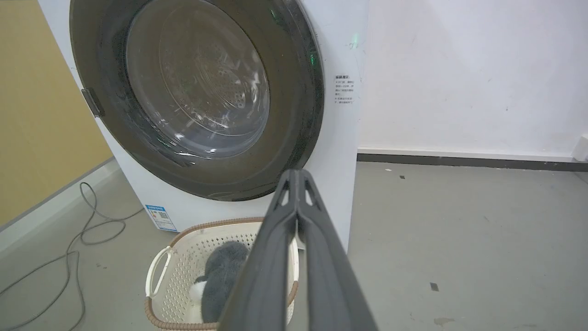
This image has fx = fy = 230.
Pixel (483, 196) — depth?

77.7 cm

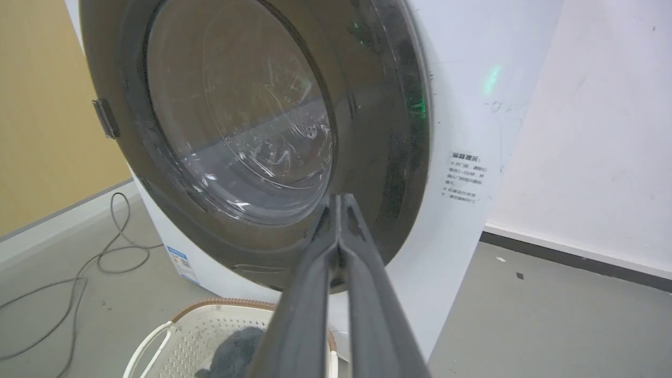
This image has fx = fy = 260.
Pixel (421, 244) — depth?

29.1 cm

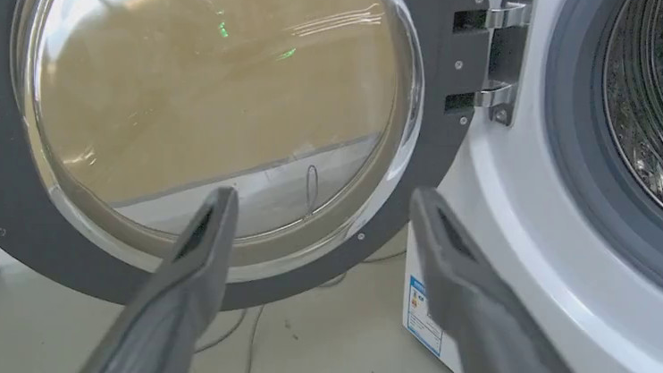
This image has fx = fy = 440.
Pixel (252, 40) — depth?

30.2 cm

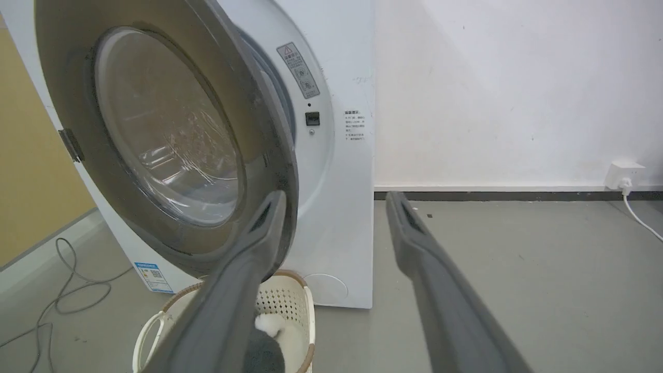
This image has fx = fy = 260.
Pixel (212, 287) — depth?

6.7 cm

